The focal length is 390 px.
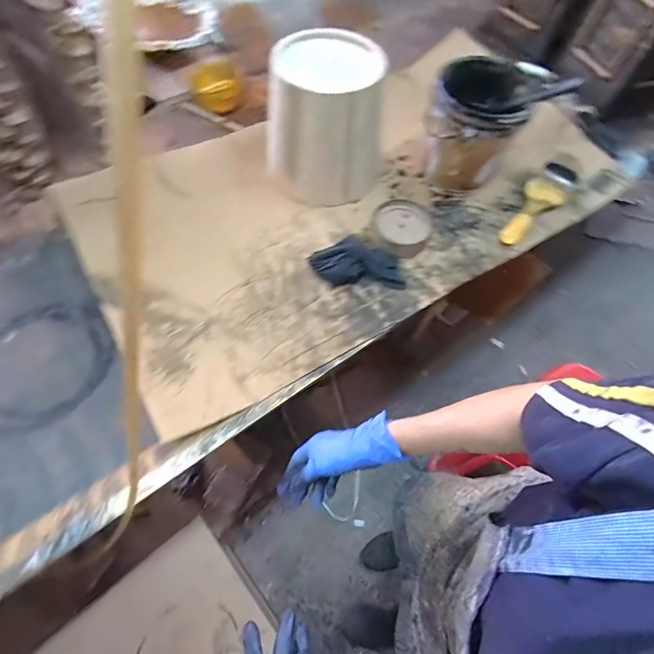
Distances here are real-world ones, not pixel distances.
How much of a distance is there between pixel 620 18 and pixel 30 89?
1.22 meters

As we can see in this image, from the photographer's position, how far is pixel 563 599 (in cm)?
19.5

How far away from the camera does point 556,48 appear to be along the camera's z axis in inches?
37.86

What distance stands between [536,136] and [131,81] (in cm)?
86.4

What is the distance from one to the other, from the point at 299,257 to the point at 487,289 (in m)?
0.94

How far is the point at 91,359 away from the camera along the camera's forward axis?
56.3cm

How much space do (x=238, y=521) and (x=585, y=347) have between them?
52.02 inches

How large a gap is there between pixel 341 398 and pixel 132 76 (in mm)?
1034

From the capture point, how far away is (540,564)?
215mm

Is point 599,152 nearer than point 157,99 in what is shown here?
Yes

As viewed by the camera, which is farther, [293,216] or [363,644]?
[363,644]

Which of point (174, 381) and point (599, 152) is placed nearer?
point (174, 381)

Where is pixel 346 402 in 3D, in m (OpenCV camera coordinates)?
(0.065, 0.255, 1.320)

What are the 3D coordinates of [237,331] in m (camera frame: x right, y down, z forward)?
(-0.139, 0.008, 0.602)

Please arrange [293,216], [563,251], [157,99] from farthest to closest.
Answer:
1. [563,251]
2. [157,99]
3. [293,216]

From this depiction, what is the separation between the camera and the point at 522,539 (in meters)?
0.24

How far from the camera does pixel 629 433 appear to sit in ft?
0.61

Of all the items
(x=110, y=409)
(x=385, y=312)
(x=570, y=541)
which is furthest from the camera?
(x=385, y=312)

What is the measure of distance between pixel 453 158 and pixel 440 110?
0.278 feet

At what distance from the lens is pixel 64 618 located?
90.2cm

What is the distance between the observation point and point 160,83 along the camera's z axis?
86.5cm

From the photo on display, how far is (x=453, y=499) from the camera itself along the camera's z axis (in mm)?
561

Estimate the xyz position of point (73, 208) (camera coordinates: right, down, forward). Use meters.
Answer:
(-0.446, -0.209, 0.685)
